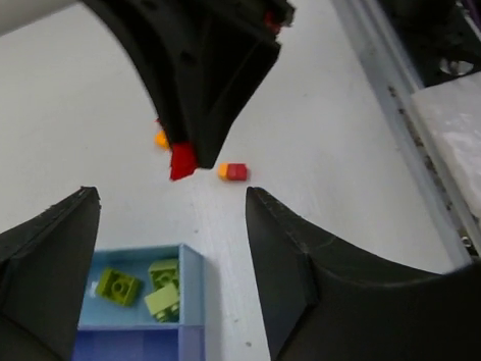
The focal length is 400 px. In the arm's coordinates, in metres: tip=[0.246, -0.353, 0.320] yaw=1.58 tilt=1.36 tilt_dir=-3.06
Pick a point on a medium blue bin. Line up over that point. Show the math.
Medium blue bin: pixel (127, 351)
Spot straight below the gripper: (278, 292)
Gap right in the picture ≈ -0.166 m
Gap up in the picture ≈ -0.053 m
Picture right, in the arm's axes = (cos(yaw), sin(yaw)) = (cos(1.58), sin(1.58)) = (-0.009, 1.000)
Picture up, in the arm's axes = (-sin(yaw), cos(yaw)) = (-1.000, -0.009)
Move = gap right × picture right + gap up × picture up = -0.166 × (-0.009, 1.000) + (-0.053) × (-1.000, -0.009) = (0.054, -0.166) m
Goal = tip + move = (0.246, -0.353) + (0.054, -0.166) = (0.300, -0.519) m
Distance to move = √(0.054² + (-0.166)²) = 0.175 m
Already lined up (within 0.02 m)? 0.175 ≥ 0.02, so no
